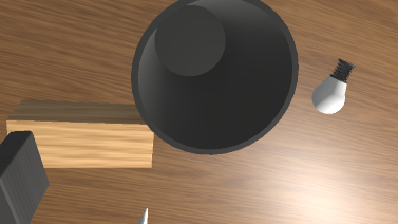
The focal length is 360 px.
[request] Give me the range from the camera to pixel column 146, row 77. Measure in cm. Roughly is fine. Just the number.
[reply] 18
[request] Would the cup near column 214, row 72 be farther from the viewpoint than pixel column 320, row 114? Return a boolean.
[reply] False
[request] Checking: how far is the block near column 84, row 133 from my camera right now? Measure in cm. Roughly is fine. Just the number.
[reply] 22
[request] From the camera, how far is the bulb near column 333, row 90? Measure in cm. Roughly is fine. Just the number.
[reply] 25
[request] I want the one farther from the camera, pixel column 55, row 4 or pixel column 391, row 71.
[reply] pixel column 391, row 71
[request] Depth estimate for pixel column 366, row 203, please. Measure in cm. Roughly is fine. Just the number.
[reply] 33
